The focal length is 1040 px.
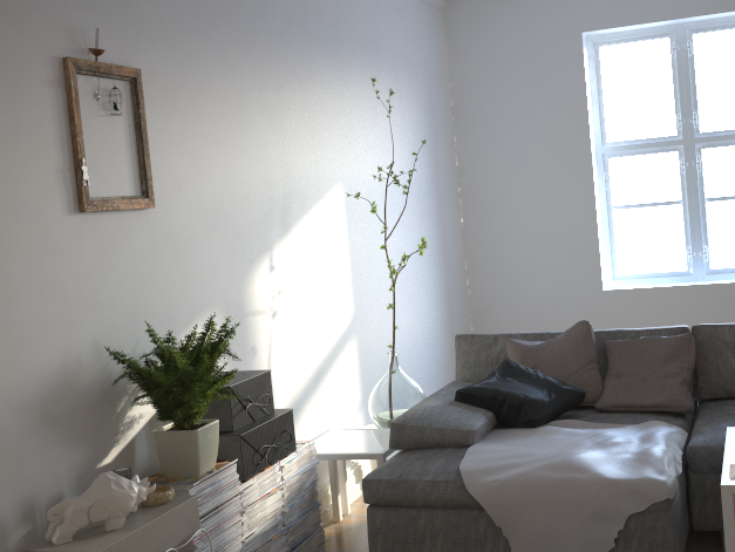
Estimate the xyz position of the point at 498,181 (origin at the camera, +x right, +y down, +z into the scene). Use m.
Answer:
(0.90, -0.65, 7.05)

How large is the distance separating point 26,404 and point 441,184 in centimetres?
422

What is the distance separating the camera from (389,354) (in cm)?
482

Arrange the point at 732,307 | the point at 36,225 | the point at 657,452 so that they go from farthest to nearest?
the point at 732,307 → the point at 657,452 → the point at 36,225

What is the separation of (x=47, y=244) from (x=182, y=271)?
0.73 metres

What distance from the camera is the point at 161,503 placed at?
305cm

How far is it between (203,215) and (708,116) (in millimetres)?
4148

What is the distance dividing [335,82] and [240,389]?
2070 mm

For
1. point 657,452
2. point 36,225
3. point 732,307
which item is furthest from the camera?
point 732,307

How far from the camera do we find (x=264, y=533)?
11.9ft

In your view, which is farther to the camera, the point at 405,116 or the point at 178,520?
the point at 405,116

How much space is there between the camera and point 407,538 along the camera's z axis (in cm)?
366

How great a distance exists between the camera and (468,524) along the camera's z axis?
11.8 ft

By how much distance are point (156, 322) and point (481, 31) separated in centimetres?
418

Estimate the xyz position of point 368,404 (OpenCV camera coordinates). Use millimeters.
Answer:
(7, 597, 4834)

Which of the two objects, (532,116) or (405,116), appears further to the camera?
(532,116)

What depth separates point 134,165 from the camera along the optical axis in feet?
11.4

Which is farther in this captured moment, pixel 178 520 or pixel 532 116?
pixel 532 116

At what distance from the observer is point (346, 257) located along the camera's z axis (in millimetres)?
5162

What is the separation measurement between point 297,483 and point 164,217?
110 cm

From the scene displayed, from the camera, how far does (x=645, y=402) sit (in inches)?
169

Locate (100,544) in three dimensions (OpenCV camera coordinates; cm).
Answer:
(-69, 69, 274)

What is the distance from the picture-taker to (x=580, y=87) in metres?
6.80
